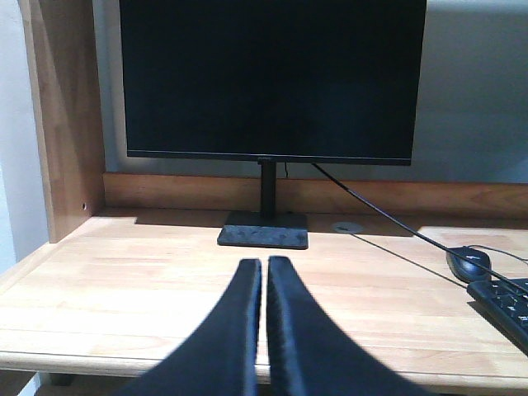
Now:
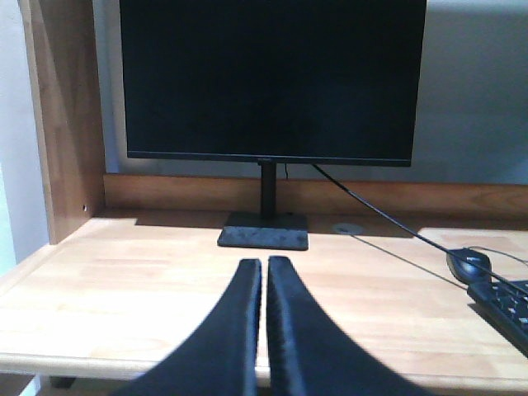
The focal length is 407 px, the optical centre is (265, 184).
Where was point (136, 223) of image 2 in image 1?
[136, 221]
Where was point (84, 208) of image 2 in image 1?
[84, 207]
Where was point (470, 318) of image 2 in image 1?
[470, 316]
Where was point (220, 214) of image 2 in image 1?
[220, 213]
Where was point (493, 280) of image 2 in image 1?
[493, 278]
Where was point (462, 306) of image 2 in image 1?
[462, 304]
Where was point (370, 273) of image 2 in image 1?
[369, 272]
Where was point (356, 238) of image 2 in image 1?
[356, 236]
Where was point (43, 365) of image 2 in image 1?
[43, 363]
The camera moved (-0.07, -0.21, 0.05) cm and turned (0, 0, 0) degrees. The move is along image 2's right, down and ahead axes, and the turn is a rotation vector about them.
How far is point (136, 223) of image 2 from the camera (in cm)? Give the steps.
Same point in image 1: (136, 221)
Lens distortion: small
Without the rotation = (136, 221) rotated by (0, 0, 0) degrees = (136, 221)
Parallax in y = 221 - 223 = -2 px, too small to triangulate
Estimated depth ≈ 86.3 cm
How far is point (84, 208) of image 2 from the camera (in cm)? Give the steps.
Same point in image 1: (84, 207)
Lens distortion: small
Without the rotation = (84, 207) rotated by (0, 0, 0) degrees = (84, 207)
Parallax in y = 207 - 208 = -1 px, too small to triangulate
Estimated depth ≈ 85.2 cm
